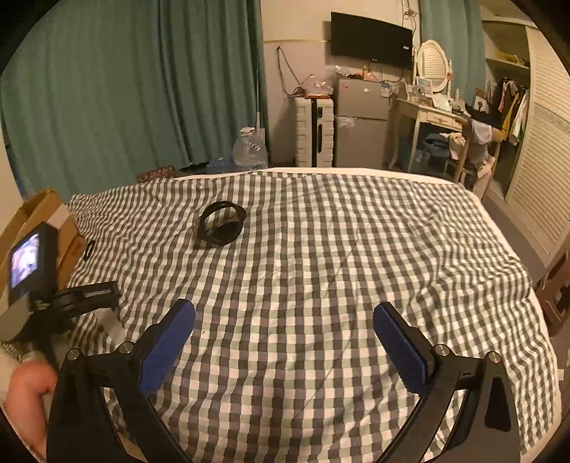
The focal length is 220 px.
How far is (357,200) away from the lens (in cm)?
32.8

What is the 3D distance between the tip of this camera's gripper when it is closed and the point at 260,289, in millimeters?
116

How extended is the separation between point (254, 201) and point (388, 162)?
174.3 cm

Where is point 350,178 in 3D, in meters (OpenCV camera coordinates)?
(0.114, -0.106, 0.364)

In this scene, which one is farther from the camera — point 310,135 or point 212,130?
point 212,130

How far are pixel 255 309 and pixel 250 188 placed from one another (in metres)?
0.217

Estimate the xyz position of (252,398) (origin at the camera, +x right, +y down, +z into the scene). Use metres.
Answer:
(-0.028, 0.138, 0.153)

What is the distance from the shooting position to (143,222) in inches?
13.32

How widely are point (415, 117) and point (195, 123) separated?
184.7 centimetres

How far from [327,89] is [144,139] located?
1.407 metres

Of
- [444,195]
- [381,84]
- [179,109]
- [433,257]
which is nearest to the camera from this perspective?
[433,257]

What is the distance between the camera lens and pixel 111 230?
1.055ft

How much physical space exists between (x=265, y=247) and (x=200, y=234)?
91mm

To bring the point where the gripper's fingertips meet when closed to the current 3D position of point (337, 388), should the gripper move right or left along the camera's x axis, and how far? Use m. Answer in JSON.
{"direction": "right", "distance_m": 0.045}

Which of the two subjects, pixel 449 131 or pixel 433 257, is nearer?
pixel 433 257

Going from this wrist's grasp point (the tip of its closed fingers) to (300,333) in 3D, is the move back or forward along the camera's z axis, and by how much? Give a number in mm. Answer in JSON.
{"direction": "forward", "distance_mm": 71}

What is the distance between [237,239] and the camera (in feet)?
0.970

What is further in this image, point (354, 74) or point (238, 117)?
point (238, 117)

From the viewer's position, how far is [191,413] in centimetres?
13.8

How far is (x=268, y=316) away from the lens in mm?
215

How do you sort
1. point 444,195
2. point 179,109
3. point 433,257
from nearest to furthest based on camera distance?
point 433,257, point 444,195, point 179,109

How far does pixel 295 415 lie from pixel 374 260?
0.647ft

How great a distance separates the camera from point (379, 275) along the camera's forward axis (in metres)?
0.238

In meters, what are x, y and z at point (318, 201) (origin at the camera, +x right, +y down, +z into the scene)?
(0.051, -0.057, 0.326)

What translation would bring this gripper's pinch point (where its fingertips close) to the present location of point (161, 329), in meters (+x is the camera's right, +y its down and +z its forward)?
(-0.052, 0.001, -0.054)

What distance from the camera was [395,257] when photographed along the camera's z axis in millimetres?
254

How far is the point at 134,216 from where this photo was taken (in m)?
0.346
